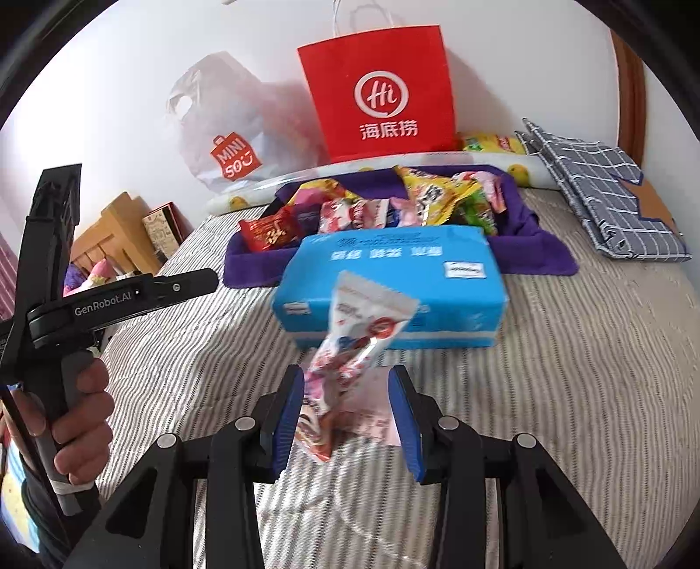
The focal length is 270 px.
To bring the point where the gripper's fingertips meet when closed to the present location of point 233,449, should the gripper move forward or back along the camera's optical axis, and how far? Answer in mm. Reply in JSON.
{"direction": "back", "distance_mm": 65}

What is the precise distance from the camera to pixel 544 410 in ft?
0.440

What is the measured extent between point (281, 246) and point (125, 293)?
21.0 cm

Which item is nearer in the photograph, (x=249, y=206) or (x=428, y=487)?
(x=428, y=487)

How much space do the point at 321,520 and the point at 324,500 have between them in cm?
1.4

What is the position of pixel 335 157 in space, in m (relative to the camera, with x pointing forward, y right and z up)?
(0.438, -0.019, 0.266)

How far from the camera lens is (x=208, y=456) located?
64 millimetres

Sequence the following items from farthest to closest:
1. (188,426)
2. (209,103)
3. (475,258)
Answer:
(209,103) > (188,426) > (475,258)

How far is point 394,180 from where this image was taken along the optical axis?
1.228 feet

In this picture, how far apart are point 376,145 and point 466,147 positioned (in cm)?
15.8

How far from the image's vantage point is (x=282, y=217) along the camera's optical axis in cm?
30.3

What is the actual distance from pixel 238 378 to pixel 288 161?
1.275ft

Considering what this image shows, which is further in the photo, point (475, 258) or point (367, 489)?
point (475, 258)

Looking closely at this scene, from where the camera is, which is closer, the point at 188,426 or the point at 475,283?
the point at 475,283

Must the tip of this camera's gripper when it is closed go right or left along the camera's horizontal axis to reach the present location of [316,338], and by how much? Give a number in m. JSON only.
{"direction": "left", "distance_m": 0.024}

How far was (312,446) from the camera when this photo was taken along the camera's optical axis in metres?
0.145

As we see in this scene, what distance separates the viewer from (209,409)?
19.3cm

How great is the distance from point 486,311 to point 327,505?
15.4 centimetres

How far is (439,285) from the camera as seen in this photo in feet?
0.514

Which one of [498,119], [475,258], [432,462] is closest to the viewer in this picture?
[432,462]

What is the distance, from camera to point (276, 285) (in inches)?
11.39

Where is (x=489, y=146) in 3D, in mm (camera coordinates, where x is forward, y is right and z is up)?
(374, 259, 283)

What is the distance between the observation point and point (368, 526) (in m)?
0.117

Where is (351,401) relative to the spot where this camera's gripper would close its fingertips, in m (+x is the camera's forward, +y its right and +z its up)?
(0.032, 0.002, -0.024)

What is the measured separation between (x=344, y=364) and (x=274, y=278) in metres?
0.185

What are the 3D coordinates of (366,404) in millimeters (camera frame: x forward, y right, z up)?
(159, 13, -62)

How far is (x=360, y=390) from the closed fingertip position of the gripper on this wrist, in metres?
0.040
